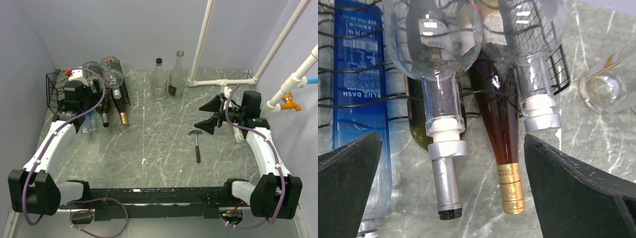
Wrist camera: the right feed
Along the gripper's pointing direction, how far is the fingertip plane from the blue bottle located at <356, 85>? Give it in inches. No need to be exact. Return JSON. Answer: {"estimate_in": 5}
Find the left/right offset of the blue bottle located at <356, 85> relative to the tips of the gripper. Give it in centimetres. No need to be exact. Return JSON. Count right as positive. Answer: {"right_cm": -12}
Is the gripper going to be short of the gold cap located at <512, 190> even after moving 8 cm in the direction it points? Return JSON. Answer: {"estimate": false}
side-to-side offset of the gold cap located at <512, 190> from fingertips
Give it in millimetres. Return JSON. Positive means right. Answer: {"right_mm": 70}
